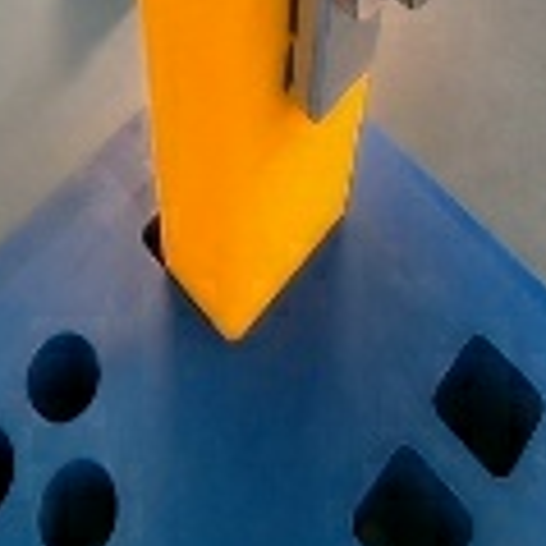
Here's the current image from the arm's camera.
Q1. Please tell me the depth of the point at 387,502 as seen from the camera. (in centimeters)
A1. About 20.9 cm from the camera.

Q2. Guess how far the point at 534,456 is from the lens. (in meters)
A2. About 0.186 m.

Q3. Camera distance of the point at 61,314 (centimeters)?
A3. About 19.1 cm.

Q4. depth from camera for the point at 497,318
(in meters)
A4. The camera is 0.200 m from the point at 497,318.

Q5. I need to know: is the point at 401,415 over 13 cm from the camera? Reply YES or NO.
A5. YES

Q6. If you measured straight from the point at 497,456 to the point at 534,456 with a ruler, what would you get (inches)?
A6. Roughly 1.2 in.

